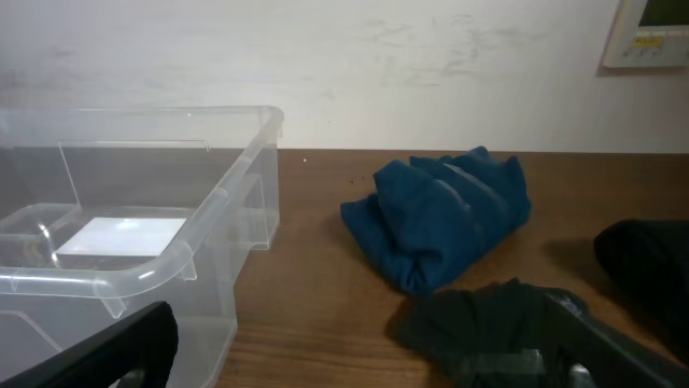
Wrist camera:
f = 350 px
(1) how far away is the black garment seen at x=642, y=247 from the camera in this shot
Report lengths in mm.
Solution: 282
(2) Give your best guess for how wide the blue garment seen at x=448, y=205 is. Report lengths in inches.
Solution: 4.5
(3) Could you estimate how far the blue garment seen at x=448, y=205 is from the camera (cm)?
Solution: 30.7
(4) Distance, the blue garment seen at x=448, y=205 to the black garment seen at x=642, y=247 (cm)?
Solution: 15.7
